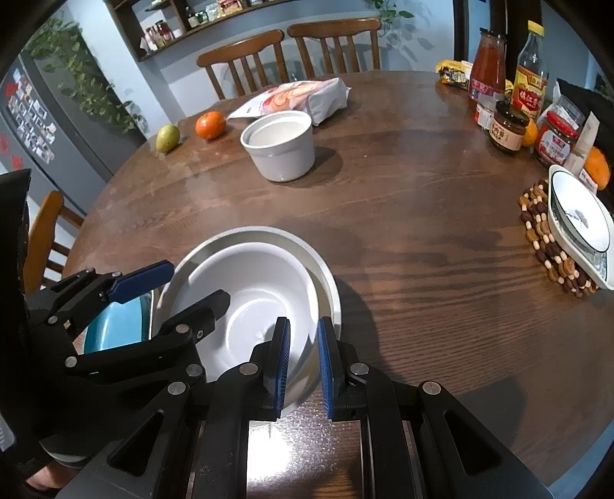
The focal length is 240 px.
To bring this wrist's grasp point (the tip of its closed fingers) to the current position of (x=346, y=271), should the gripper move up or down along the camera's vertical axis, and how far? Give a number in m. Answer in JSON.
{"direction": "up", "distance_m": 0.029}

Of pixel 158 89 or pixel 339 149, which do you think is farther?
pixel 158 89

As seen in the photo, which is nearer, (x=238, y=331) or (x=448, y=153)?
(x=238, y=331)

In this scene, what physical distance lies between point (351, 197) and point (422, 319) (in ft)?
0.474

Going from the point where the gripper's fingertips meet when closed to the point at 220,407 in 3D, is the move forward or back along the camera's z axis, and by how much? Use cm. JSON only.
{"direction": "back", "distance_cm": 7.0}

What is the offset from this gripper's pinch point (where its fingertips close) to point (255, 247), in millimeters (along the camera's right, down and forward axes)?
(-37, -48, 36)

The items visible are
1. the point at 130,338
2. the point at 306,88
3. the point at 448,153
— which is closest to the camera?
the point at 130,338

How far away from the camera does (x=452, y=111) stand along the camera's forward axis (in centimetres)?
30.4

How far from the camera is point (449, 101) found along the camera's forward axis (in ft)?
1.062

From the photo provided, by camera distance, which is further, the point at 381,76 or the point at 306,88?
the point at 381,76

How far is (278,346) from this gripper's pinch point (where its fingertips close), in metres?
0.038

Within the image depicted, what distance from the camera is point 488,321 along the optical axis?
0.154 meters

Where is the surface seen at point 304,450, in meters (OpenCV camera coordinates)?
(0.000, 0.144, 0.140)

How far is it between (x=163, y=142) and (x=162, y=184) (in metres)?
0.127

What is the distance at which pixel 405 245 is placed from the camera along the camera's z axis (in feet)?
0.674

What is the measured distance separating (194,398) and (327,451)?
0.432ft

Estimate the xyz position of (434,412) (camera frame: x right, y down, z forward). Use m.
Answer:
(0.041, 0.046, 0.055)

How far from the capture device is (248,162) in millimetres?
320

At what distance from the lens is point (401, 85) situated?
37.5cm

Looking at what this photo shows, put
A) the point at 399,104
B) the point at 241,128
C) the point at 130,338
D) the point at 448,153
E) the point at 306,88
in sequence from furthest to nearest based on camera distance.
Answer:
the point at 241,128, the point at 399,104, the point at 306,88, the point at 448,153, the point at 130,338

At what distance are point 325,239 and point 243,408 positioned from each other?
0.601ft

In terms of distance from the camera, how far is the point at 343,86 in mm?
305

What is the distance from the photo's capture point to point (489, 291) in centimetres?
16.6

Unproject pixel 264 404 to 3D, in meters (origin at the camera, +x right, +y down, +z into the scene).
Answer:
(-0.013, 0.046, 0.067)

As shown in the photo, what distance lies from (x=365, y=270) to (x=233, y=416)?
0.168m

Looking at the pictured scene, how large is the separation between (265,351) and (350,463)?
12.9 cm

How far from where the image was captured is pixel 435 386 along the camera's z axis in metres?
0.066
